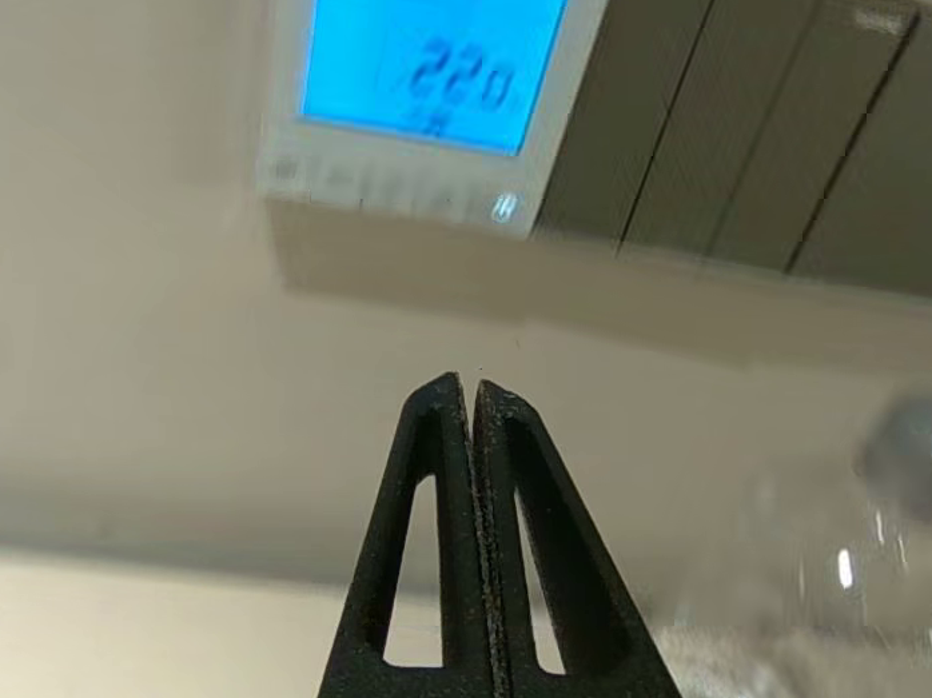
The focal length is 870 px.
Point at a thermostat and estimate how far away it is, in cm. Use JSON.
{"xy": [434, 34], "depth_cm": 23.0}
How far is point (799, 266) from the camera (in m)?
0.28
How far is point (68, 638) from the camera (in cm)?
33.2
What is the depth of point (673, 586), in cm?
40.7
